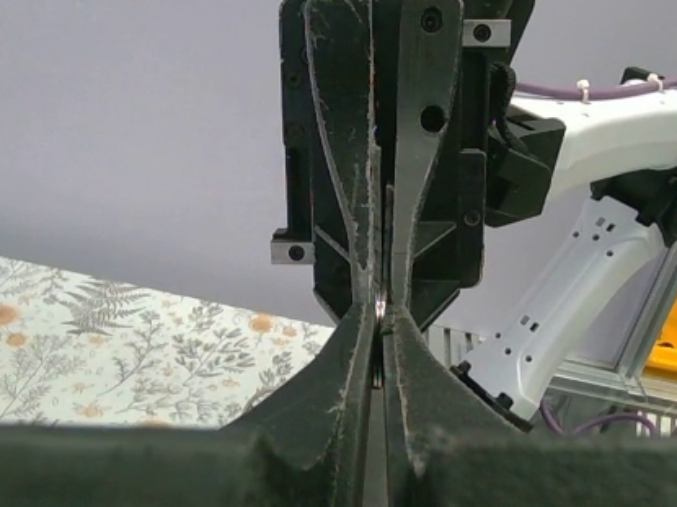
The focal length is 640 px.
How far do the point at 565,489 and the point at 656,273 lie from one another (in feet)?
2.803

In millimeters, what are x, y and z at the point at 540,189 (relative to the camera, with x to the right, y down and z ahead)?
(110, -35, 337)

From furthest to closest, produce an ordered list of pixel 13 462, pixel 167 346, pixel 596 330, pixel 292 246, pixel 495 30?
pixel 596 330
pixel 167 346
pixel 292 246
pixel 495 30
pixel 13 462

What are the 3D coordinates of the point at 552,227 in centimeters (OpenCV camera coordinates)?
(27.7, -3.4, 80.2)

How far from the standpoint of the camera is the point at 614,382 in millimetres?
836

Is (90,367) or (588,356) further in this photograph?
(588,356)

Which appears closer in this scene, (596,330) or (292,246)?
(292,246)

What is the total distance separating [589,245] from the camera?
0.519 m

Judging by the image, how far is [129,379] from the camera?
69.3 centimetres

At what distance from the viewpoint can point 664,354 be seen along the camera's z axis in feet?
2.809

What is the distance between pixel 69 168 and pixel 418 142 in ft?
2.496

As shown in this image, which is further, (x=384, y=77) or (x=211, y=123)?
(x=211, y=123)

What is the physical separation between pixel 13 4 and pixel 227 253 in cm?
39.0

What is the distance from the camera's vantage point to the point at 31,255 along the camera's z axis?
90.7 cm

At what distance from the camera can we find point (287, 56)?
0.705ft

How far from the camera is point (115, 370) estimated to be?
703 millimetres

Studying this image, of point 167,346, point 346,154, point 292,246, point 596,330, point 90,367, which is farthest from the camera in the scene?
point 596,330

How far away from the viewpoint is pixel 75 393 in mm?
661

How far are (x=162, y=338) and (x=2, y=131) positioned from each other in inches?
13.72

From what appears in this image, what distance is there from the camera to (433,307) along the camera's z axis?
208 millimetres

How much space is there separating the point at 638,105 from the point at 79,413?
576 millimetres

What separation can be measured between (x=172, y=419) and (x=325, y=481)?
0.652m

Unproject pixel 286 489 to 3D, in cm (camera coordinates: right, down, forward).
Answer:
(-0.4, 1.6, 4.5)
